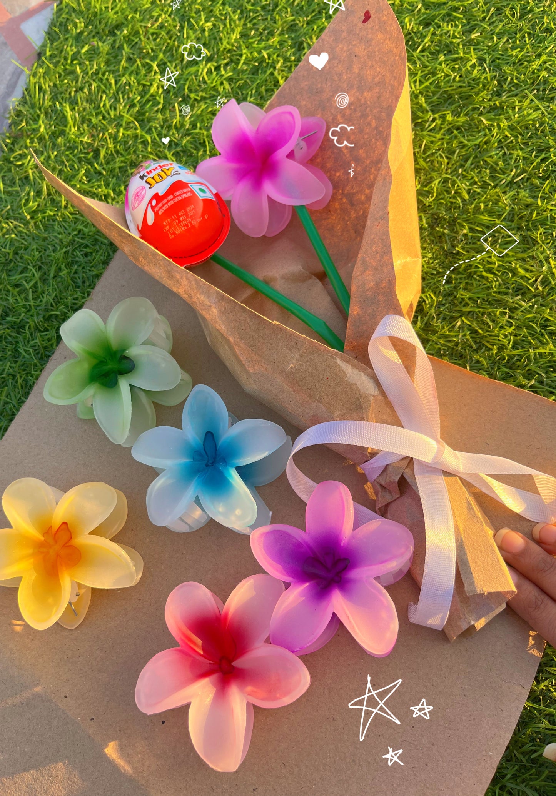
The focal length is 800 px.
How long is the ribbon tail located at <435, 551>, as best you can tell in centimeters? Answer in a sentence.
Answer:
I'd say 6.8 centimeters.
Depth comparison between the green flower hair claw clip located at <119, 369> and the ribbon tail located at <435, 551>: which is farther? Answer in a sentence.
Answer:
The green flower hair claw clip sits farther back.
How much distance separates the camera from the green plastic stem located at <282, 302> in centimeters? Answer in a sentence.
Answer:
The green plastic stem located at <282, 302> sits about 38.3 centimeters away.
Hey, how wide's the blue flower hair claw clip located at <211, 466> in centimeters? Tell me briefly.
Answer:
Best guess: 6.7 centimeters.
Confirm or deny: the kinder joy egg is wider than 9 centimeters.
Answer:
no
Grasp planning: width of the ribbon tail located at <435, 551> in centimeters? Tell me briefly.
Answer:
Best guess: 1.2 centimeters.
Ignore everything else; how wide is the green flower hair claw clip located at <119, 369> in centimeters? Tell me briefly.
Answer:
Just about 6.9 centimeters.
